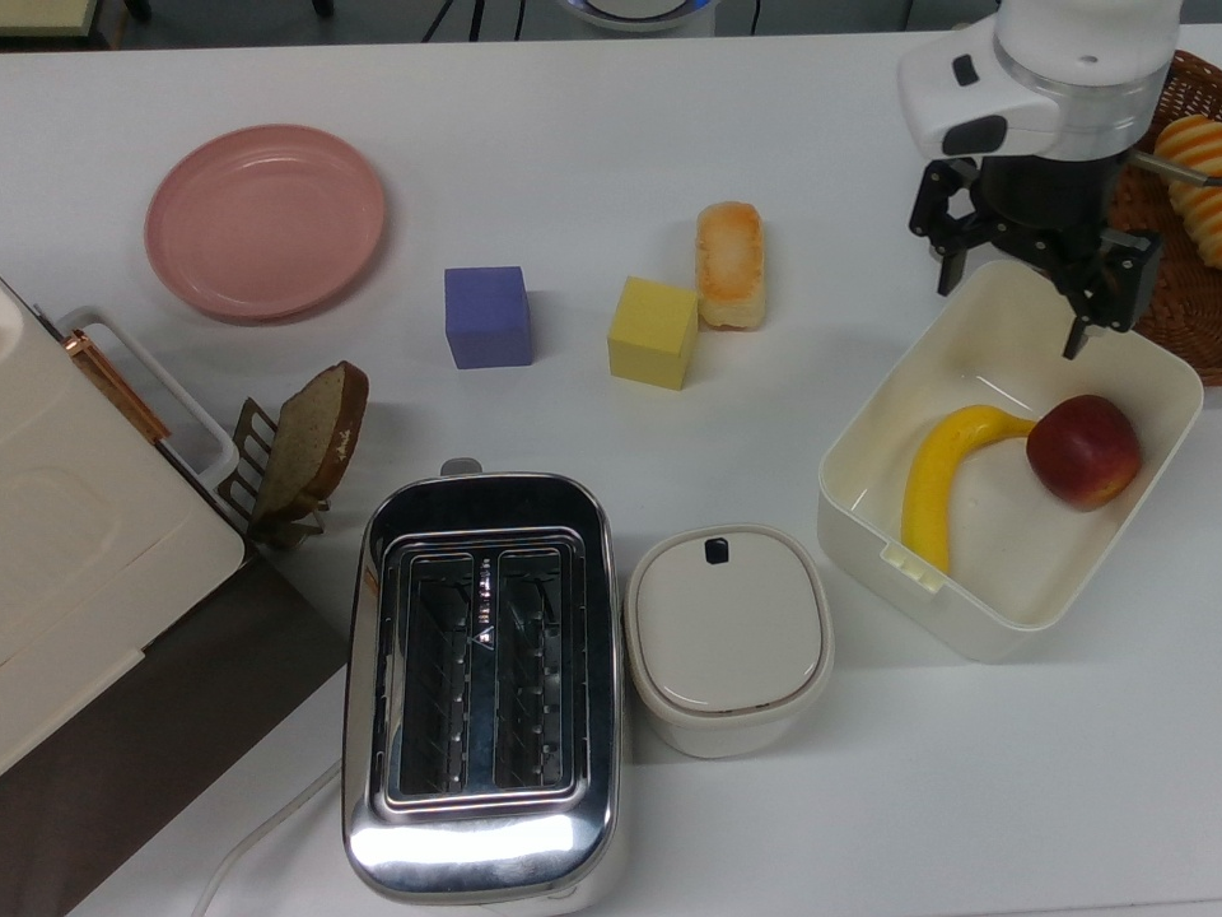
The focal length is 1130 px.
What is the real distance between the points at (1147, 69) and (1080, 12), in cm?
5.2
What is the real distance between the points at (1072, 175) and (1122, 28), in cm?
9.0
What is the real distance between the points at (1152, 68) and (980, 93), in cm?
8.0
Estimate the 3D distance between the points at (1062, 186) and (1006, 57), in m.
0.08
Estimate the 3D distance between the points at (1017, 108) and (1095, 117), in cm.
3.8
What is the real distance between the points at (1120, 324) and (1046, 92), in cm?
17.3
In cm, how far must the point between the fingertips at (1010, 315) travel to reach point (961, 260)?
4.8
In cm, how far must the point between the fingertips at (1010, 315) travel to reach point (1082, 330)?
5.6
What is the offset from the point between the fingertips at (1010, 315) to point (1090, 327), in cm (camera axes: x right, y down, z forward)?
3.7, 1.4, -4.8
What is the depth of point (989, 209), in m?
0.67
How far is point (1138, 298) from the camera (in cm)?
67.3
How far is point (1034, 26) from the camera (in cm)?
53.4
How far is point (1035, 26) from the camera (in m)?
0.53
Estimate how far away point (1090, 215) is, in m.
0.62
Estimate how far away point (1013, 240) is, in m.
0.68
